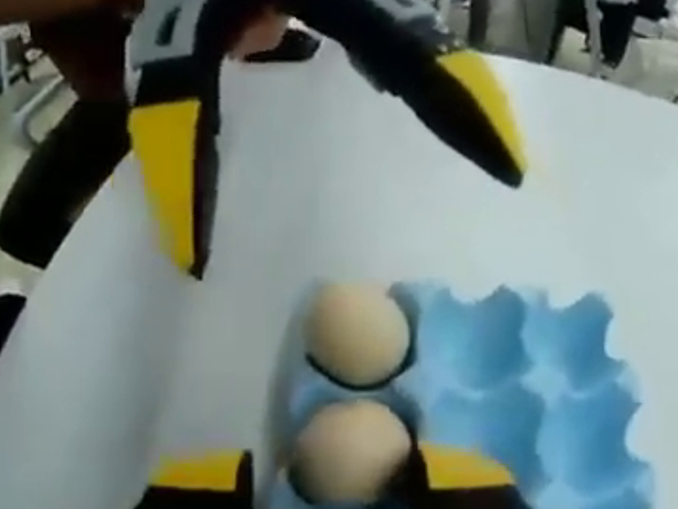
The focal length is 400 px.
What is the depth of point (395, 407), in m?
0.137
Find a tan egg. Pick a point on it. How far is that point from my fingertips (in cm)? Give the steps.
Where the fingertips would meet: at (365, 425), depth ≈ 12.8 cm
Tan egg: at (357, 331), depth ≈ 13.9 cm
Forward = object depth − fingertip depth = 13.9 − 12.8 = 1.1 cm
Right of the fingertips ≈ -0.2 cm
Down from the fingertips ≈ -3.1 cm
Straight-line distance = √(forward² + right² + down²) = √(1.1² + (-0.2)² + (-3.1)²) = 3.3 cm
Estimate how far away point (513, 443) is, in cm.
12.6
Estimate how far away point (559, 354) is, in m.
0.153
